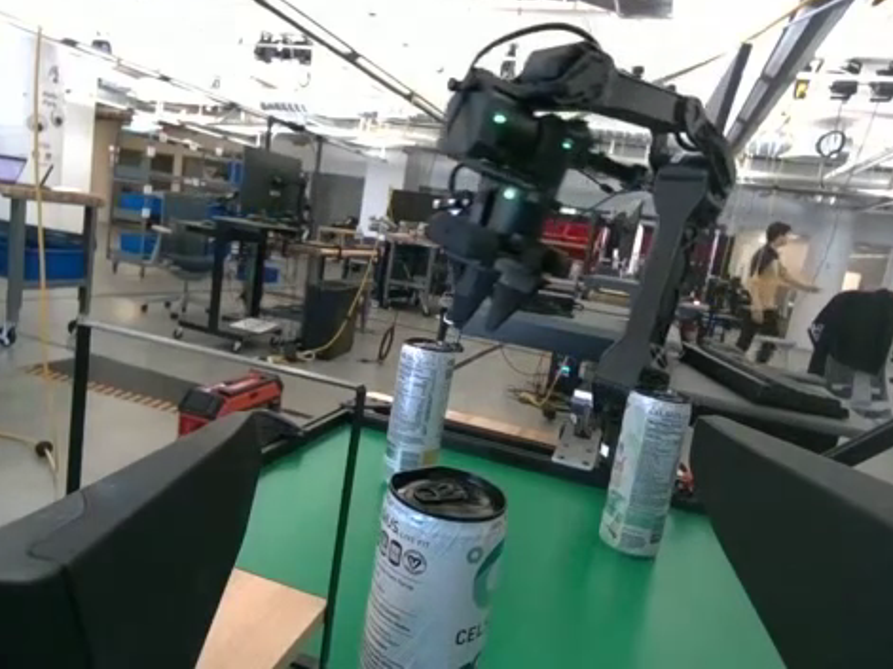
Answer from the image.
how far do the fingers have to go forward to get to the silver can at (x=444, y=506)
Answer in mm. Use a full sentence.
The forward offset of the silver can at (x=444, y=506) from the gripper's fingertips along the tool axis is 127 mm.
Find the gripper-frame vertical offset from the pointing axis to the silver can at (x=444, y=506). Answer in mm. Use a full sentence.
The up/down offset of the silver can at (x=444, y=506) from the tool axis, in the gripper frame, is 104 mm down.
